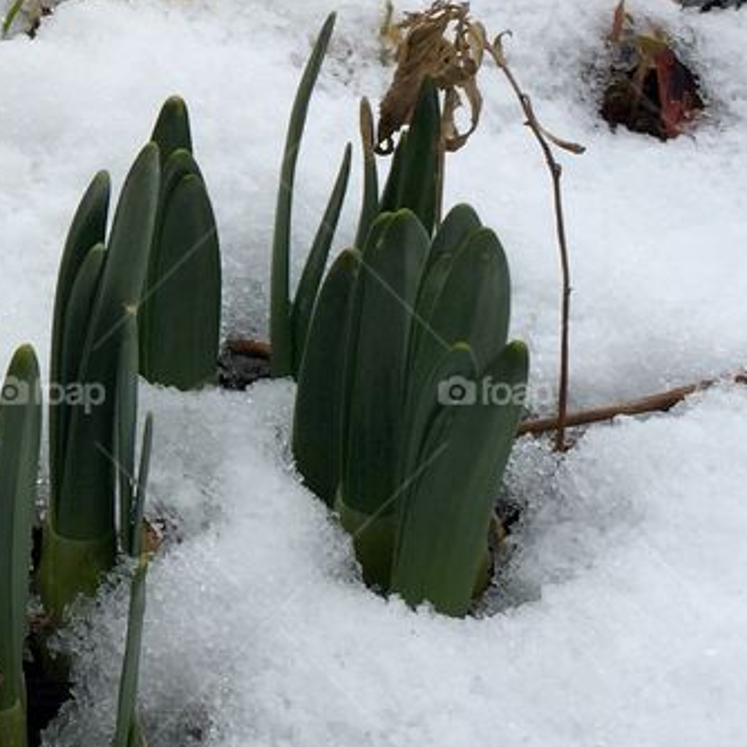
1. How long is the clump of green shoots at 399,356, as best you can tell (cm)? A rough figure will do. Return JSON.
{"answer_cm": 12}
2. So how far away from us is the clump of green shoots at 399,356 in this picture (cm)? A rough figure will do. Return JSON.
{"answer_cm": 52}
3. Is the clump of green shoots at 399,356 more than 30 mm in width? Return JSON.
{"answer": true}
